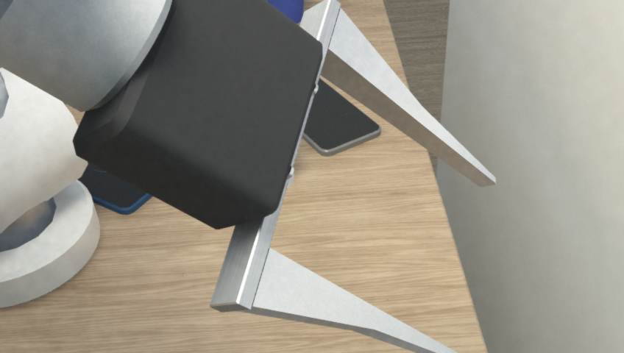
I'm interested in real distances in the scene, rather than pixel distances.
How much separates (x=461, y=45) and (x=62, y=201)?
67.8cm

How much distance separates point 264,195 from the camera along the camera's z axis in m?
0.228

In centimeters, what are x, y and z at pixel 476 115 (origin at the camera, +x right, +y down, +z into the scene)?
(23.3, -8.7, 102.7)

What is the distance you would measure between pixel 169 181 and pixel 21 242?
40.3cm

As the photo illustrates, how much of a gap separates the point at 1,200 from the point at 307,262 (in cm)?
24.0

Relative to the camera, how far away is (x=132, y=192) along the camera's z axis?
0.668 m

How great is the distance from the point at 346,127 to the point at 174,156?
1.736ft

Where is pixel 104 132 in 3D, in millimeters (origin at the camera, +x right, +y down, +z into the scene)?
(-60, -13, 209)

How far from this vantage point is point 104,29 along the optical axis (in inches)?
7.84

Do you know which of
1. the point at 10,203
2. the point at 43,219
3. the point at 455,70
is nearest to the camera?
the point at 10,203

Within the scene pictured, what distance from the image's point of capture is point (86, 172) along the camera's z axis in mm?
695

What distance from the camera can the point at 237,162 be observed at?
224mm

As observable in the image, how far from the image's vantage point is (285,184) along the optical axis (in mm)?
248

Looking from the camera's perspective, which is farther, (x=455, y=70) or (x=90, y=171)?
(x=455, y=70)

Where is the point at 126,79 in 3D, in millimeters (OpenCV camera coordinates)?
(-54, -28, 210)

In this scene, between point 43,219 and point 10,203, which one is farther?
point 43,219

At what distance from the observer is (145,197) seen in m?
0.664

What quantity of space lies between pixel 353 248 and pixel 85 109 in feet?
1.350

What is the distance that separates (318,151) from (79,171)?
0.231 m

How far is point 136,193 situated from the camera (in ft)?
2.185

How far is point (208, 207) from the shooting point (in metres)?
0.236

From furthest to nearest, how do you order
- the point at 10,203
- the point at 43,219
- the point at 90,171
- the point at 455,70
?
1. the point at 455,70
2. the point at 90,171
3. the point at 43,219
4. the point at 10,203
